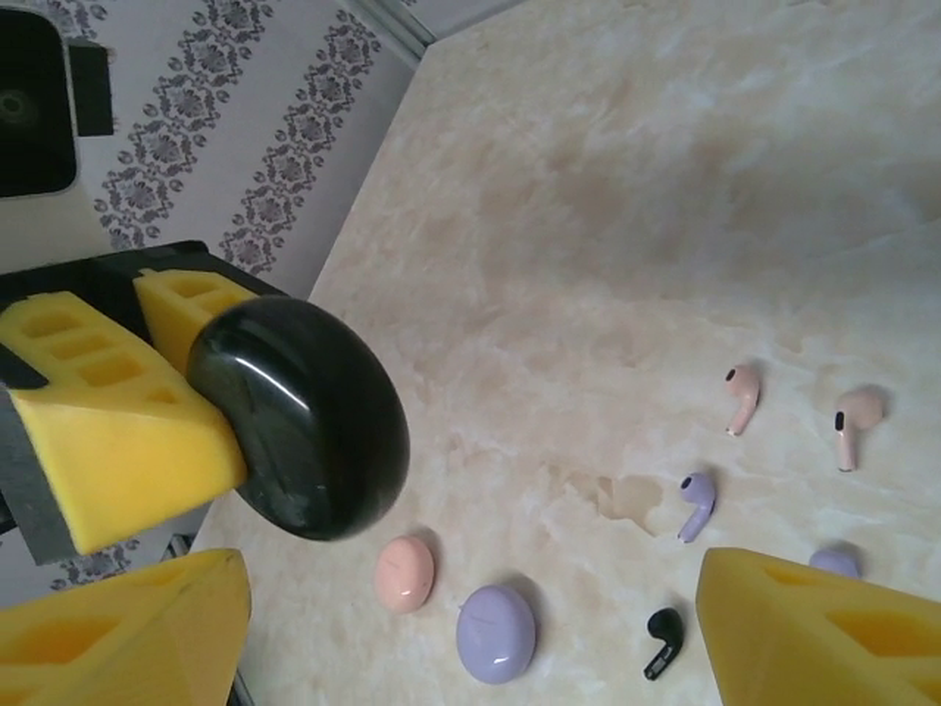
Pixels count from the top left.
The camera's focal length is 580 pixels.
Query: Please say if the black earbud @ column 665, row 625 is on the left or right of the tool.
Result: Right.
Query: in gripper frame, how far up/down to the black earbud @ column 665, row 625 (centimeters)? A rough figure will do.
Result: 14 cm down.
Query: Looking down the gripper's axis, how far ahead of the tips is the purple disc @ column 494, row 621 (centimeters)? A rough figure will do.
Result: 15 cm.
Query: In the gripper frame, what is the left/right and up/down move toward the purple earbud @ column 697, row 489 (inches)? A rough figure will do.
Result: 4 in right and 4 in down.
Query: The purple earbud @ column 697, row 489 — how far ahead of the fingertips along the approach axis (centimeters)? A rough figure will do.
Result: 14 cm.
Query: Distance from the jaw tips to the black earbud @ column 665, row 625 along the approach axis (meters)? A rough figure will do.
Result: 0.11 m.
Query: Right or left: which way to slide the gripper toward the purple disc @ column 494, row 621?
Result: Right.
